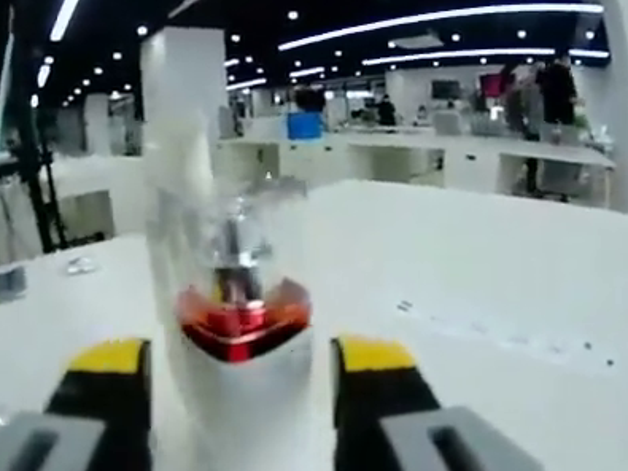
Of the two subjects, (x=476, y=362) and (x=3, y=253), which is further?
(x=3, y=253)

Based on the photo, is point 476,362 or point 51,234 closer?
point 476,362

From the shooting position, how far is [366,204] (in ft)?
2.353

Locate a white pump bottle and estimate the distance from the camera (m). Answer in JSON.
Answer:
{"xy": [240, 390], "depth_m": 0.093}

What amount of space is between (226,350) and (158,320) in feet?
0.841

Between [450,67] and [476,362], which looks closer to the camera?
[476,362]

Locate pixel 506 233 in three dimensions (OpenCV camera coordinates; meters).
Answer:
(0.331, 0.007, 0.501)

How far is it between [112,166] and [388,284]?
1.842 m

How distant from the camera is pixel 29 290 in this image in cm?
32.0

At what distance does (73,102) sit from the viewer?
3782 mm

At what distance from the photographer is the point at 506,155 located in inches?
71.53

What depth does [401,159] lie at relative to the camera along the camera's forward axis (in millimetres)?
3192

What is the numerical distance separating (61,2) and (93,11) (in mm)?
591

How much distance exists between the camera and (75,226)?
182.3 cm

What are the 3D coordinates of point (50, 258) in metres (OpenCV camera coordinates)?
(-0.428, 0.053, 0.424)

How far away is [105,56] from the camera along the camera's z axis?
12.658 ft

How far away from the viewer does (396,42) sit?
5079 millimetres

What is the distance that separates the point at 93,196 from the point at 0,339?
179.3 centimetres
